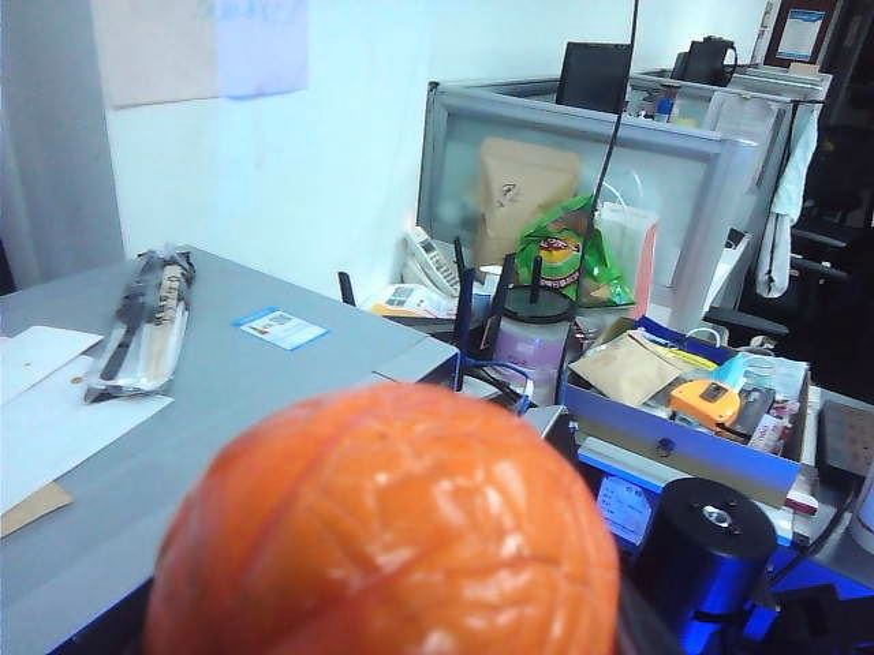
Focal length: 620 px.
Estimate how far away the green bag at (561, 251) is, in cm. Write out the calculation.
Real size ≈ 16.9 cm
Opposite edges: (546, 215), (583, 305)
Size in the image = √((583 - 546)² + (305 - 215)²) = 97 px
Depth = focal length × real size / size in the image = 620 × 16.9 / 97 = 108.0 cm
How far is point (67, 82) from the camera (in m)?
0.636
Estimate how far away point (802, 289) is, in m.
2.278
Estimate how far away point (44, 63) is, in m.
0.645
